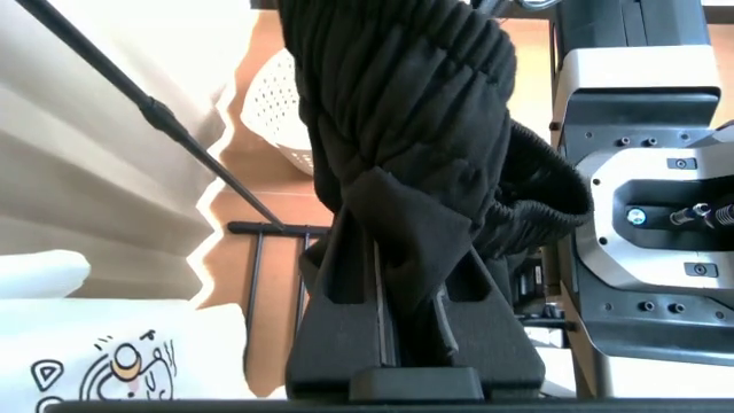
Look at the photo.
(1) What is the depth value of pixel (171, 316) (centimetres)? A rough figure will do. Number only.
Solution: 65
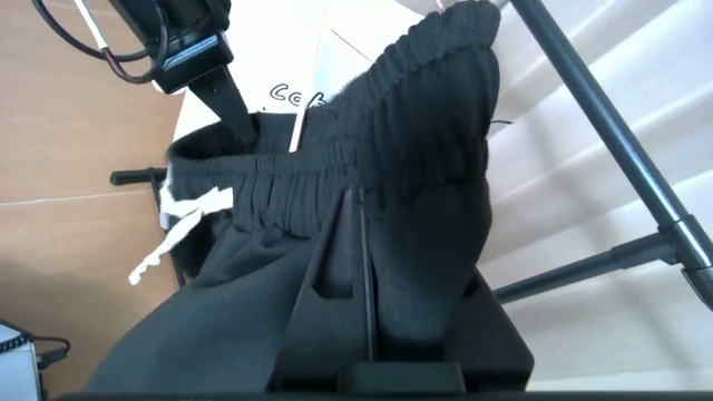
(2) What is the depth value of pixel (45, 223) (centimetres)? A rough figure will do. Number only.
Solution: 105
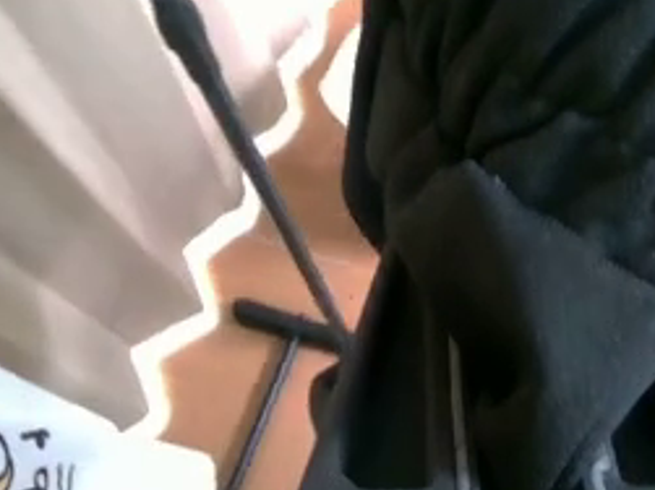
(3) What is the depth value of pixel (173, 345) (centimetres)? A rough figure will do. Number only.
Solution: 139
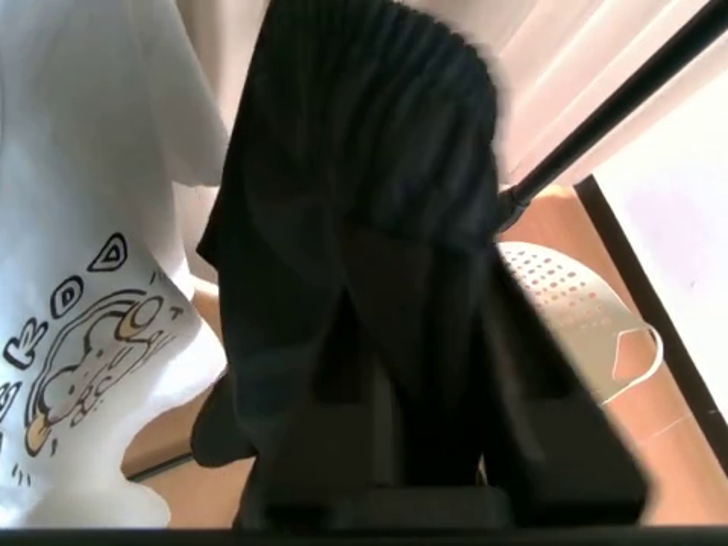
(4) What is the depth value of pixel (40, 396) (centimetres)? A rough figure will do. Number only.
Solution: 36
